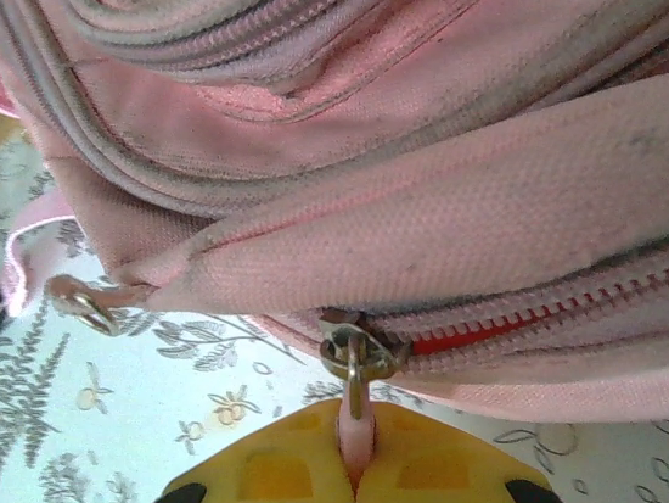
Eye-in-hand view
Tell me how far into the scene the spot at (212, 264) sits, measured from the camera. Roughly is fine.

8 centimeters from the camera.

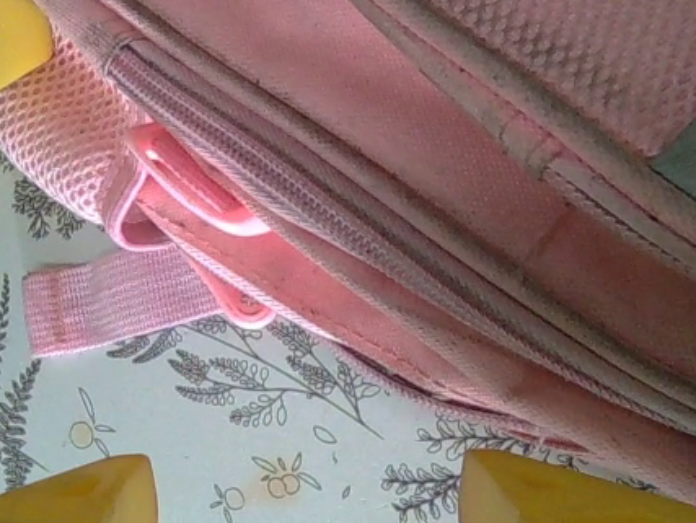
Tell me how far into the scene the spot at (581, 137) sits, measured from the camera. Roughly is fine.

9 centimeters from the camera.

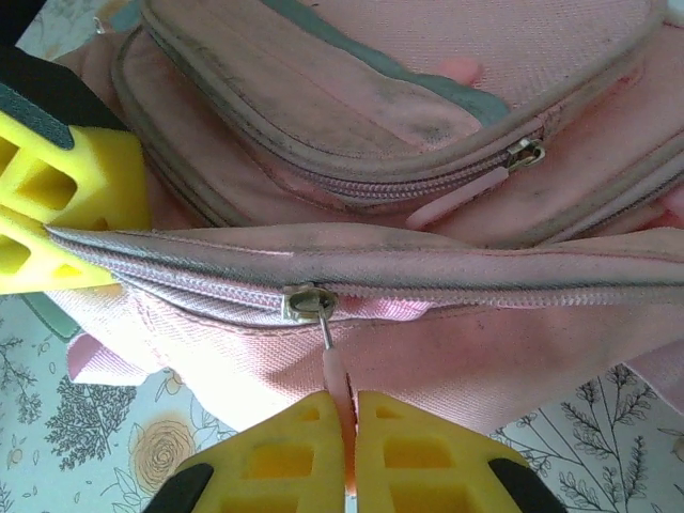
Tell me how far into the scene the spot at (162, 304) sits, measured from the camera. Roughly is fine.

11 centimeters from the camera.

